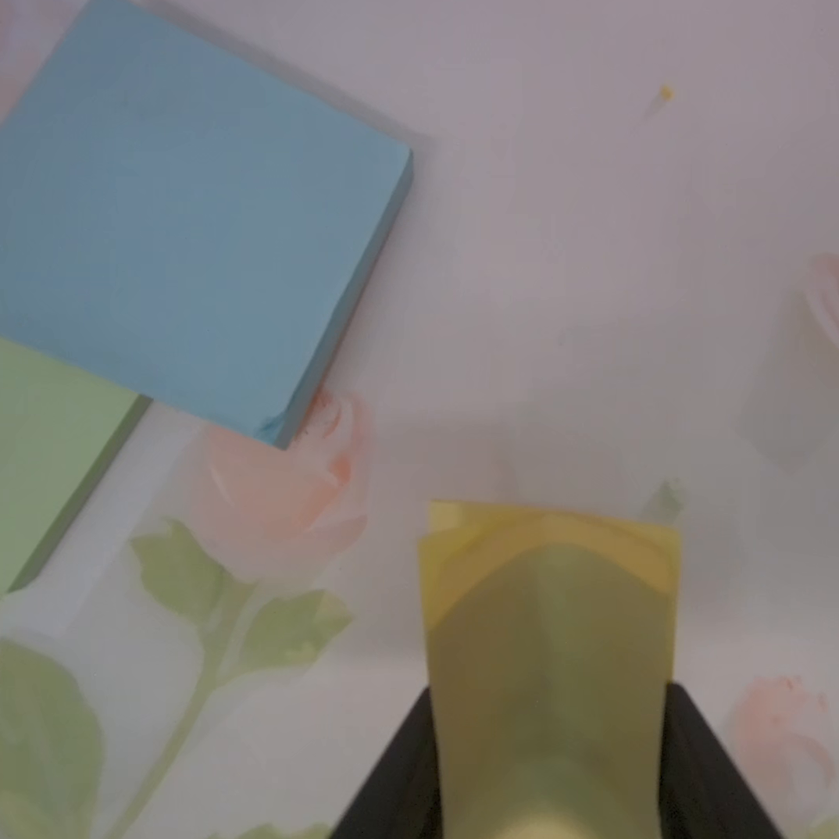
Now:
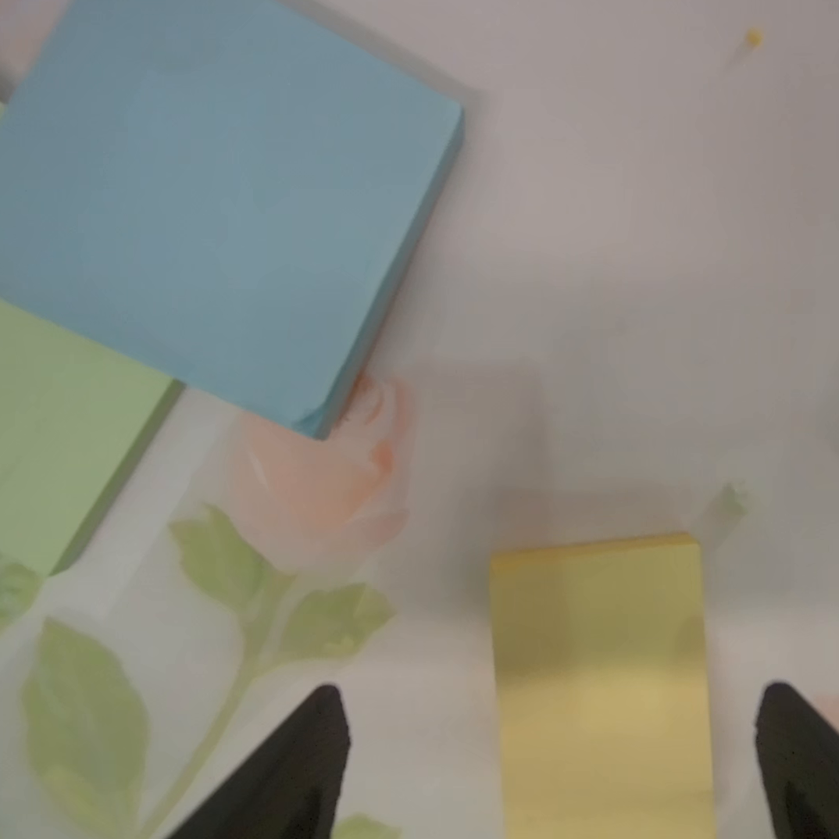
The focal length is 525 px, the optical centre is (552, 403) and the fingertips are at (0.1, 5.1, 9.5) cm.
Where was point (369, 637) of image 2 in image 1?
[329, 642]
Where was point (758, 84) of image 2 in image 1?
[671, 131]
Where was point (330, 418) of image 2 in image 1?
[289, 429]
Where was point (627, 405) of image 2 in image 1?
[568, 413]
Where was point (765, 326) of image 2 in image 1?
[689, 341]
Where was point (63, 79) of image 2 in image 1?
[42, 127]
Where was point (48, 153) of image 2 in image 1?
[28, 192]
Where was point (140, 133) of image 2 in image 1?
[114, 176]
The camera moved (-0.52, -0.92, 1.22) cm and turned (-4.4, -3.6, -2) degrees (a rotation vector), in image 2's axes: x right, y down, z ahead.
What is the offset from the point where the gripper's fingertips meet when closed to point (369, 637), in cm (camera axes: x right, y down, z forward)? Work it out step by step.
Same point in image 1: (329, 642)
Lens distortion: small
Without the rotation = (329, 642) rotated by (4.4, 3.6, 2) degrees = (366, 583)
Parallax in y = 583 - 637 = -54 px
Pixels from centre = 583 - 403 = 180 px
Depth = (focal length × move down - pixels from centre × move ahead) / parallax = (525 × (-0.92) - 180 × 1.22) / (-54) = (-483 - 219.6) / (-54) = -702.6 / (-54) = 13.0 cm
Right of the camera ≈ -4.5 cm
Down from the camera ≈ 5.4 cm
Offset = (right, down, depth) - fingertips = (-4.5, 5.4, 13.0) - (0.1, 5.1, 9.5) = (-4.6, 0.3, 3.5) cm
Between the fingers? no
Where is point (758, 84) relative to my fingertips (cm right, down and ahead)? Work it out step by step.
Same point in image 1: (671, 131)
Lens distortion: small
Without the rotation = (671, 131) rotated by (4.4, 3.6, 2) degrees = (723, 77)
Parallax in x = 723 - 758 = -35 px
Pixels from centre = 723 - 552 = 171 px
Depth = (focal length × move right - pixels from centre × move ahead) / parallax = (525 × (-0.52) - 171 × 1.22) / (-35) = (-273 - 208.62) / (-35) = -481.62 / (-35) = 13.8 cm
Right of the camera ≈ 5.4 cm
Down from the camera ≈ -7.8 cm
Offset = (right, down, depth) - fingertips = (5.4, -7.8, 13.8) - (0.1, 5.1, 9.5) = (5.3, -12.9, 4.3) cm
Between the fingers? no
